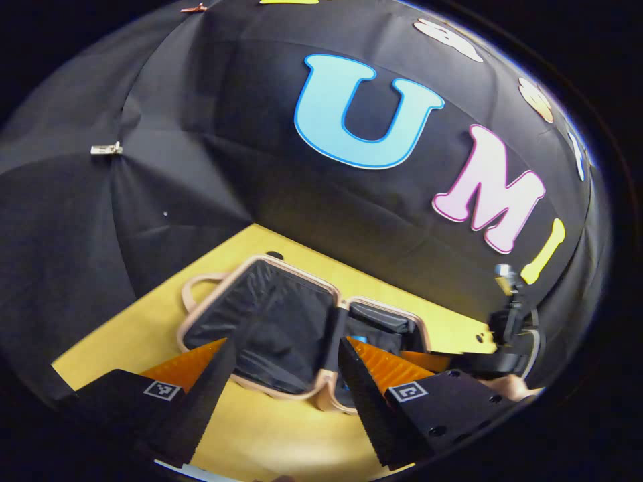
[request] Say whether the surface at x=317, y=84 is located less than 73 cm from the camera that shot this.
[reply] Yes.
[request] Which is closest to the camera between the surface at x=315, y=153 and the surface at x=193, y=215?
[reply] surface at x=315, y=153
[request] Compute the depth of the surface at x=244, y=179 in camera coordinates. In cm, please.
[reply] 57.6
[request] Estimate how far from the lens the surface at x=369, y=130 is. In cm, please.
[reply] 42.8
[request] I'd like the distance from the camera to the surface at x=218, y=114. In cm, please.
[reply] 45.0
[request] Can you tell how far the surface at x=420, y=208 is from the camera (cm)?
[reply] 51.1
[request] Please estimate how far the surface at x=420, y=208 lies from the surface at x=244, y=179. In cm, please.
[reply] 49.3
[request] I'm wondering how far the surface at x=369, y=130 is from the surface at x=315, y=153. In cm, please.
[reply] 14.6
